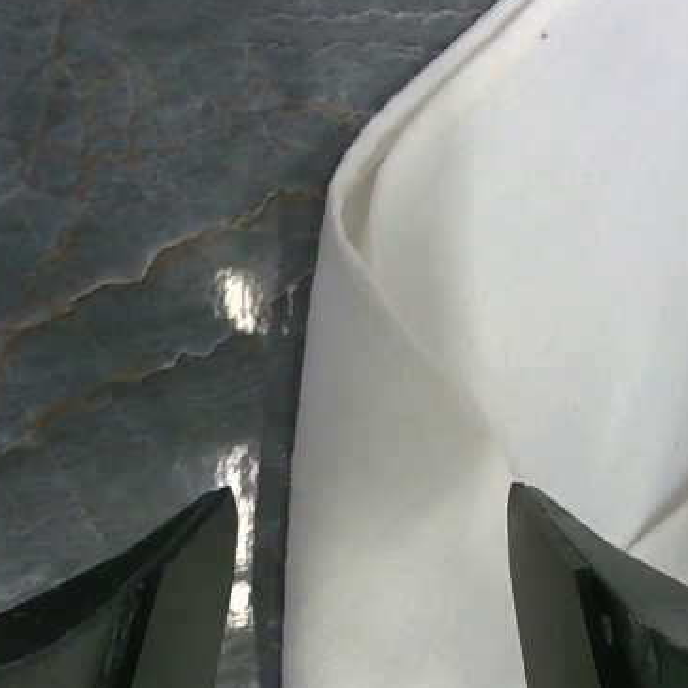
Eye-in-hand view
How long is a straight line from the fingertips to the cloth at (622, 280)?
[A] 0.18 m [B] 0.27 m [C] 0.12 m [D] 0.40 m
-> C
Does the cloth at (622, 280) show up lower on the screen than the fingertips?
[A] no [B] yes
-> A
